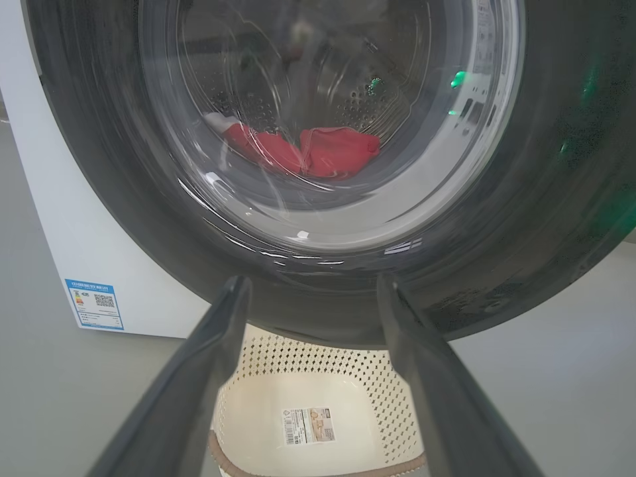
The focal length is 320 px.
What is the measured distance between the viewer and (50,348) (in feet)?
1.580

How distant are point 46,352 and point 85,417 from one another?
0.131 metres

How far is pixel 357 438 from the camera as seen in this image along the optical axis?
0.504 metres

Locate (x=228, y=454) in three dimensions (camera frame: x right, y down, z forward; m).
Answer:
(-0.125, 0.302, 0.432)

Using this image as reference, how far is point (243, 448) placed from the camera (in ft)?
1.470

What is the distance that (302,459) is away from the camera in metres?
0.457

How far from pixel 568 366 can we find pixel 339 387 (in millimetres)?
634

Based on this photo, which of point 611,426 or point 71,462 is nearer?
point 71,462

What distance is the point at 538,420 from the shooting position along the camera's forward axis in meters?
0.638

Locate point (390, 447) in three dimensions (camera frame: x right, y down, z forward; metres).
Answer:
(0.111, 0.318, 0.473)

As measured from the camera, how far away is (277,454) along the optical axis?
0.454m

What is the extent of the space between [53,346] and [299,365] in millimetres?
396

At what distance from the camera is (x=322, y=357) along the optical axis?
0.560 meters

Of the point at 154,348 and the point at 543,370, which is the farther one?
the point at 543,370

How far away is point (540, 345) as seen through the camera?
2.693 ft

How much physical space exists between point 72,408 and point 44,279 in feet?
0.884
